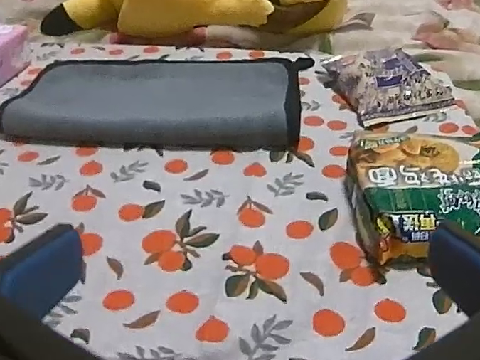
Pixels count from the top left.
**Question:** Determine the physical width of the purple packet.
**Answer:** 11.1 centimeters.

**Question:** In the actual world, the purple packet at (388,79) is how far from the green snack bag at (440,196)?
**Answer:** 21.4 centimeters.

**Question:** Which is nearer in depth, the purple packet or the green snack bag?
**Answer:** The green snack bag.

